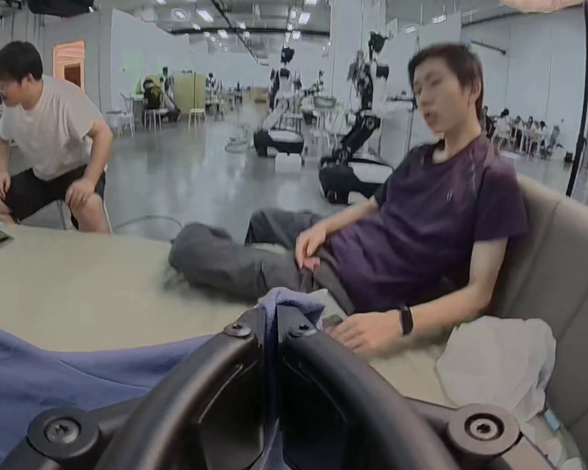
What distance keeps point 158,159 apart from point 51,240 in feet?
10.70

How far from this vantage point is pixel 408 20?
5263 mm

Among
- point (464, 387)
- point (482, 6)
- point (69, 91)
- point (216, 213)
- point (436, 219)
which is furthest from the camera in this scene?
point (482, 6)

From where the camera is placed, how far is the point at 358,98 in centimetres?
247.8

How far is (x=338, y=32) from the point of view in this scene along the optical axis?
4.68m

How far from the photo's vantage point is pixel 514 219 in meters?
0.49

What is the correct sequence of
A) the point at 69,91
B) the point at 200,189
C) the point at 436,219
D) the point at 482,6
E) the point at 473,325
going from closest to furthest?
the point at 473,325 < the point at 436,219 < the point at 69,91 < the point at 200,189 < the point at 482,6

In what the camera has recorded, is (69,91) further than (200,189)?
No

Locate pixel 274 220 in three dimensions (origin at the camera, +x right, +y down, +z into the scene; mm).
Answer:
(-68, -49, 1036)

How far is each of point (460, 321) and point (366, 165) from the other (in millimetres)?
2121

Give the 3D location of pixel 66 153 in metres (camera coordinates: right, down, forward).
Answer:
(-1.053, -0.334, 1.044)

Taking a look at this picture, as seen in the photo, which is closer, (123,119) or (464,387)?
(464,387)

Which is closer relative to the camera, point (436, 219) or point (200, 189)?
point (436, 219)

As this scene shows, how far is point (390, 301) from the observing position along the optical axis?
2.219 feet

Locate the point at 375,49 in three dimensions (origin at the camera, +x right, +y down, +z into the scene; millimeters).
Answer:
(741, -1576, 2132)

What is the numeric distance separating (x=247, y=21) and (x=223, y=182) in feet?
18.86

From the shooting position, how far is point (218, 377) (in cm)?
7.0

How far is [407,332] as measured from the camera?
54.0cm

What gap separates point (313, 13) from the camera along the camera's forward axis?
18.448 ft

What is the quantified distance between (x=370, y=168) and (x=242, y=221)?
3.985 ft

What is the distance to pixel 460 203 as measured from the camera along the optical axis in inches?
22.90

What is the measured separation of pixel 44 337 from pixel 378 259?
0.82 m

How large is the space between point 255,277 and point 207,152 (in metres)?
3.88
